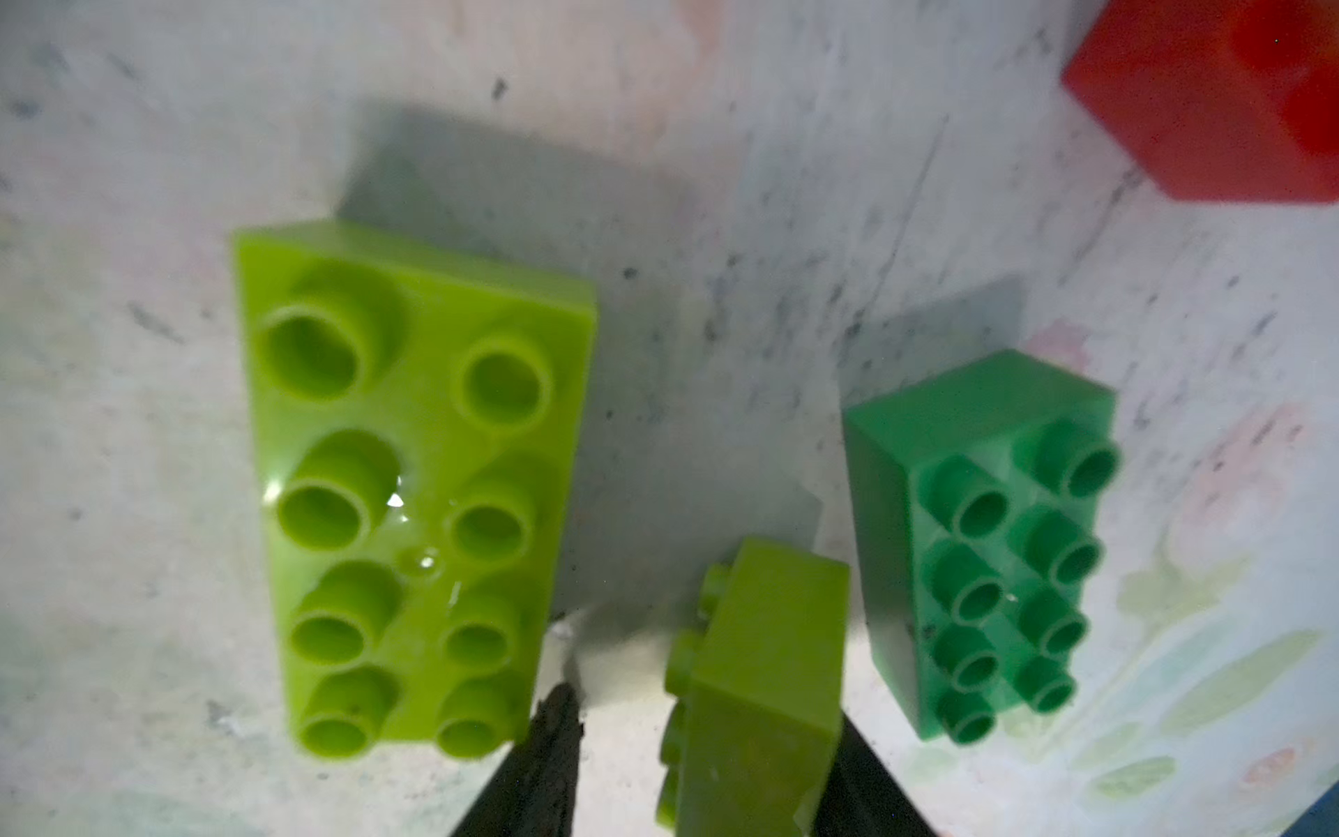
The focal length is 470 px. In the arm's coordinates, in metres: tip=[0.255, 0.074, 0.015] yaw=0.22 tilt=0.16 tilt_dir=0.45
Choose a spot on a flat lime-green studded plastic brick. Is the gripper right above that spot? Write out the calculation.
Flat lime-green studded plastic brick: pixel (414, 485)
Spot straight below the gripper: (674, 676)
Gap right in the picture ≈ -0.033 m
Gap up in the picture ≈ 0.059 m
Picture right, in the arm's axes = (cos(yaw), sin(yaw)) = (cos(0.22), sin(0.22)) = (0.976, 0.218)
Picture up, in the arm's axes = (-sin(yaw), cos(yaw)) = (-0.218, 0.976)
Move = gap right × picture right + gap up × picture up = -0.033 × (0.976, 0.218) + 0.059 × (-0.218, 0.976) = (-0.045, 0.050) m
Target = tip + move = (0.255, 0.074) + (-0.045, 0.050) = (0.210, 0.124) m
Distance to move = √((-0.045)² + 0.050²) = 0.067 m
Lined up (within 0.02 m)? 0.067 ≥ 0.02, so no
